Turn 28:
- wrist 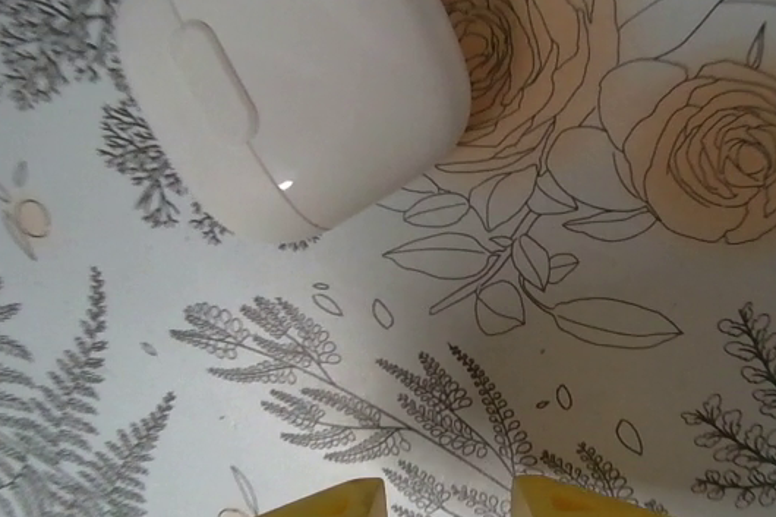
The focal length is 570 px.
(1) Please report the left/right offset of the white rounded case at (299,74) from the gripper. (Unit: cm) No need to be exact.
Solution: 2 left
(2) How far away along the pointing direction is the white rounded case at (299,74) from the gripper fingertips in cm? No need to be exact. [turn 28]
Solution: 1
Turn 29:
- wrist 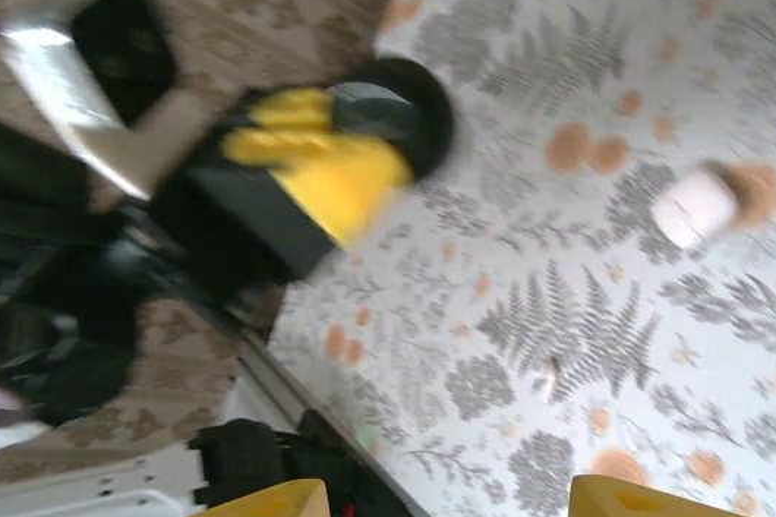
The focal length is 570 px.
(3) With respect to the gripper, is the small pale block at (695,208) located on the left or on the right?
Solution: right
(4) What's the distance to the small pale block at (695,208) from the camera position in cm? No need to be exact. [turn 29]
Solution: 34
